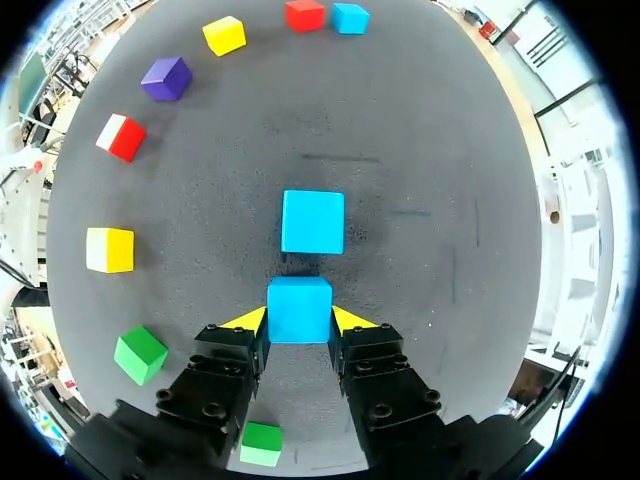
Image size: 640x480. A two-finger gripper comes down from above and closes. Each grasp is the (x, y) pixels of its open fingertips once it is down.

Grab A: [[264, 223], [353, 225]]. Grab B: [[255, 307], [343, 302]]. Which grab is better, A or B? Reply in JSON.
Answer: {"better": "A", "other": "misses"}

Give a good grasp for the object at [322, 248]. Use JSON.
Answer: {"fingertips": [[266, 225], [352, 228]]}

